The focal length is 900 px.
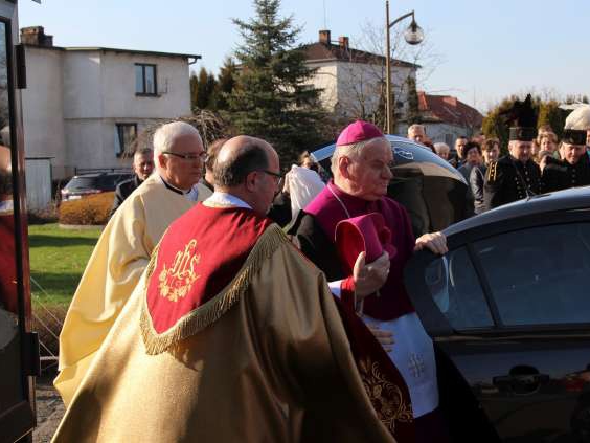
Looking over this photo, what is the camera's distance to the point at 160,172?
5.65 meters

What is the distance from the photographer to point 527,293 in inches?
148

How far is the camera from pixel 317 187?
27.1 ft

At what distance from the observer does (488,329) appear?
147 inches

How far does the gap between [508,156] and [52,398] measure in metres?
4.58

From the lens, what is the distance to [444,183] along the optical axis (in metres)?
8.04

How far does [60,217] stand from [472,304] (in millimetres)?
24451

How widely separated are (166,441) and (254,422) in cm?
33

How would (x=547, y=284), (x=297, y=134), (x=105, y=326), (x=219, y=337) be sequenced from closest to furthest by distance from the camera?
(x=219, y=337), (x=547, y=284), (x=105, y=326), (x=297, y=134)

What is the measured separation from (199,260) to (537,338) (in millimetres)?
1436

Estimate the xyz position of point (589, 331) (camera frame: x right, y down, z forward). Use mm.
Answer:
(1179, 440, 3622)

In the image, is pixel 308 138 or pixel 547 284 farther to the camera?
pixel 308 138

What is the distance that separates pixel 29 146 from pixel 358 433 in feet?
152

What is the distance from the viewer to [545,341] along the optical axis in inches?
144

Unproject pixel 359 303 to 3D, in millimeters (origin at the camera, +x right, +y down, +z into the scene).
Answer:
(274, 348, 3839)

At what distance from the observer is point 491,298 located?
3.78m

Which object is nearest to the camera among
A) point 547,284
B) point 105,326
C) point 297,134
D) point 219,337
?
point 219,337

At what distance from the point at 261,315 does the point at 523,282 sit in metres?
1.26

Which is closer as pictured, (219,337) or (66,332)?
(219,337)

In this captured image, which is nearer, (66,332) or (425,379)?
(425,379)

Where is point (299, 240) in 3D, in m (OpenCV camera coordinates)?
(0.02, 0.08, 3.95)

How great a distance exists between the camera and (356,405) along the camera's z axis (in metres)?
3.14

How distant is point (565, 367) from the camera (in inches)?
141
